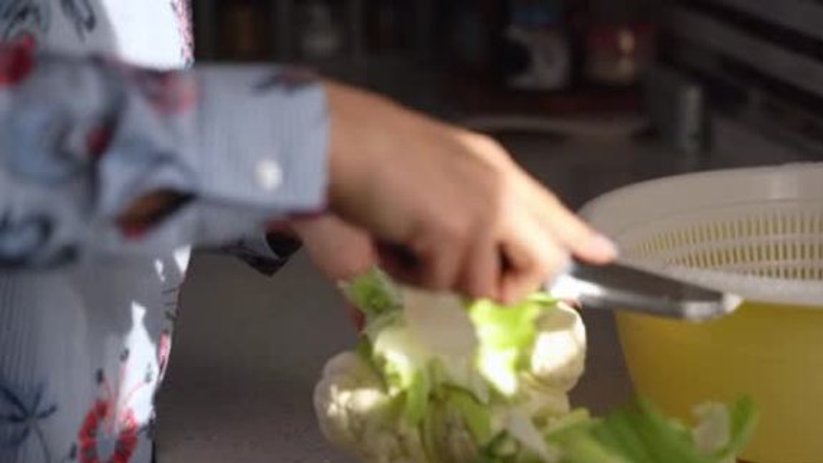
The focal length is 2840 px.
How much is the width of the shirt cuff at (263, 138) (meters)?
0.08 metres
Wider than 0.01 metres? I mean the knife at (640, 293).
Yes
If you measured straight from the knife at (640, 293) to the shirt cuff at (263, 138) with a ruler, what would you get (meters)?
0.29 metres
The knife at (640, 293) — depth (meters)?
1.68 metres
